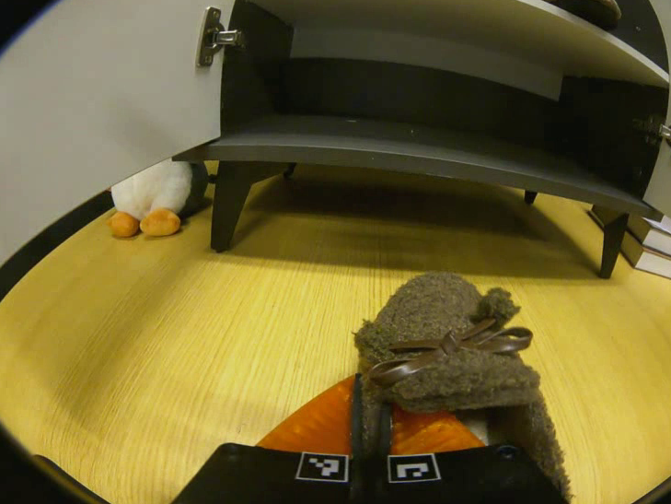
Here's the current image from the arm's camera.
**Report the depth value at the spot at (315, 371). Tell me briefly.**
The z-distance from the camera to the spot at (315, 371) is 17.9 centimeters.

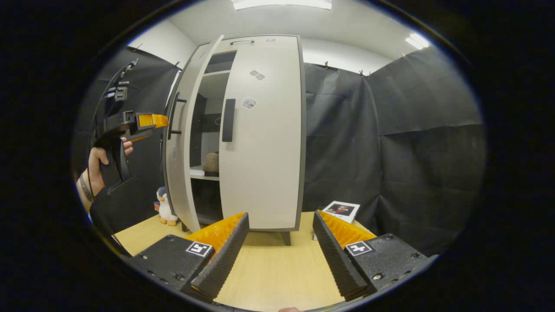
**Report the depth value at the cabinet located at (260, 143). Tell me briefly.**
The z-distance from the camera to the cabinet located at (260, 143) is 40.4 centimeters.

